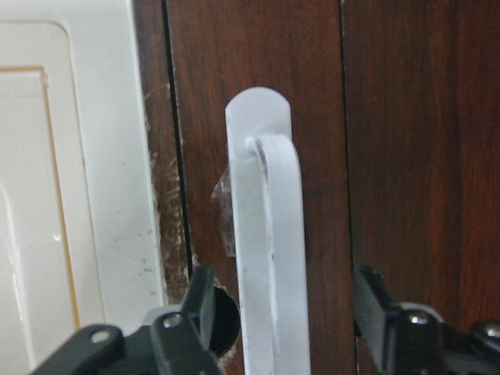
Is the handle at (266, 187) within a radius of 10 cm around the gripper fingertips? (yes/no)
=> yes
